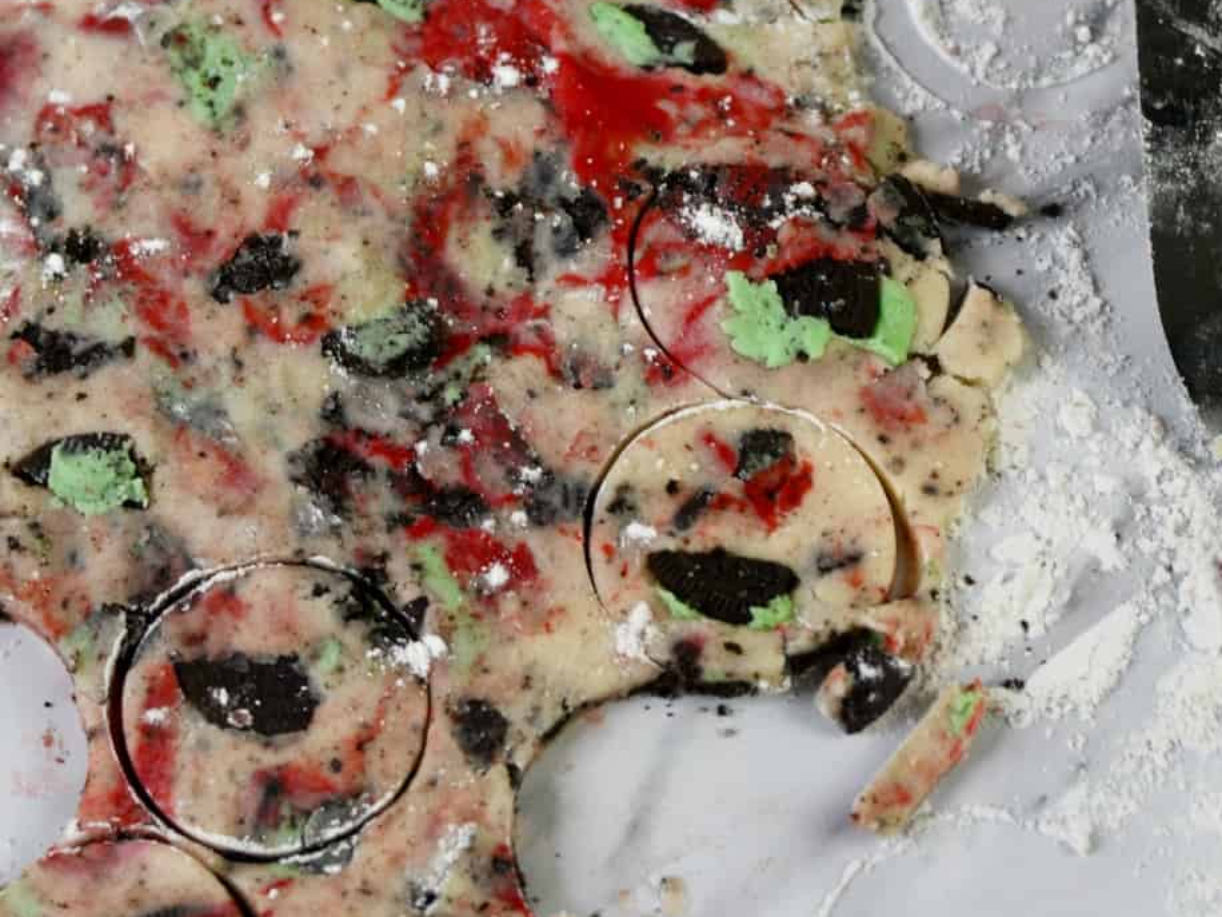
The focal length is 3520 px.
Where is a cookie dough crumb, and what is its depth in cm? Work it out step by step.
Pixel: (921, 760)
Endpoints: (867, 824), (981, 685)
Size in pixels = sqrt((981 - 867)**2 + (824 - 685)**2) = 180 px
Actual size ~ 3.3 cm
Depth = focal length * actual size / size in pixels = 3520 * 3.3 / 180 = 64.5 cm
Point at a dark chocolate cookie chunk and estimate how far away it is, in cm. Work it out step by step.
Pixel: (722, 583)
Endpoints: (650, 570), (793, 591)
Size in pixels = sqrt((793 - 650)**2 + (591 - 570)**2) = 145 px
Actual size ~ 2.6 cm
Depth = focal length * actual size / size in pixels = 3520 * 2.6 / 145 = 63.1 cm
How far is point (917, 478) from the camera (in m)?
0.654
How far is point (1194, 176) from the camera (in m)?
0.648
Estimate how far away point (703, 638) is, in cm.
64.4
